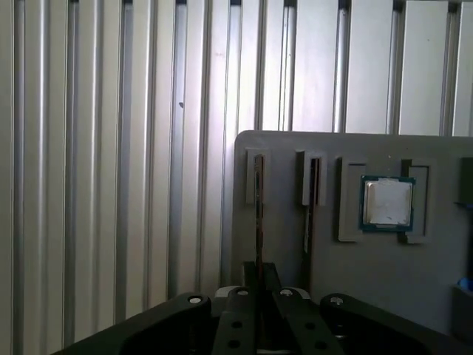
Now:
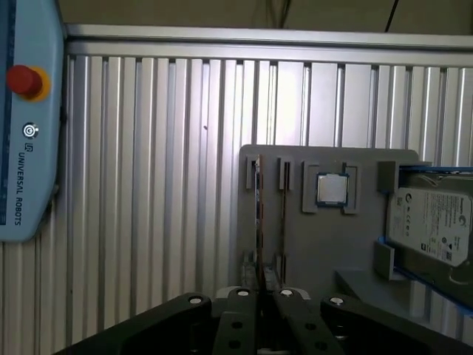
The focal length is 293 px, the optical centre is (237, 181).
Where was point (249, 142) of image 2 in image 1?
[251, 127]
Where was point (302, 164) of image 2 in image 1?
[338, 162]
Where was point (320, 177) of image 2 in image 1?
[368, 184]
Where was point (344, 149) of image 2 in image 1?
[403, 138]
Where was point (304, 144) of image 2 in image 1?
[338, 130]
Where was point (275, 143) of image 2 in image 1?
[292, 129]
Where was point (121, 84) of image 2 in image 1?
[47, 35]
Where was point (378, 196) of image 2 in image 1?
[458, 214]
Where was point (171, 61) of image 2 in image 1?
[125, 1]
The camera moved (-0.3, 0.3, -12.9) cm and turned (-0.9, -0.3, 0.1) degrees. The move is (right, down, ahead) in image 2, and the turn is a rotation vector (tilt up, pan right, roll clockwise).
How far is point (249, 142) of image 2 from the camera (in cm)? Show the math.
In image 1: (251, 127)
Lens distortion: small
Without the rotation = (251, 127) rotated by (0.9, 0.3, -0.1) degrees = (252, 122)
Disparity in y = 122 - 142 = -20 px
Pixels from centre = 122 - 181 = -59 px
Depth = (focal length · move down - pixels from centre · move ahead) / disparity = (293 · 0.3 - (-59) · (-12.9)) / (-20) = (87.9 - 761.1) / (-20) = -673.2 / (-20) = 33.7 cm
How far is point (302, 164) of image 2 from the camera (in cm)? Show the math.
In image 1: (338, 162)
Lens distortion: small
Without the rotation = (338, 162) rotated by (0.9, 0.3, -0.1) degrees = (340, 157)
Disparity in x = 340 - 302 = 38 px
Pixels from centre = 340 - 237 = 103 px
Depth = (focal length · move right - pixels from centre · move ahead) / disparity = (293 · (-0.3) - 103 · (-12.9)) / 38 = (-87.9 - (-1328.7)) / 38 = 1240.8 / 38 = 32.7 cm
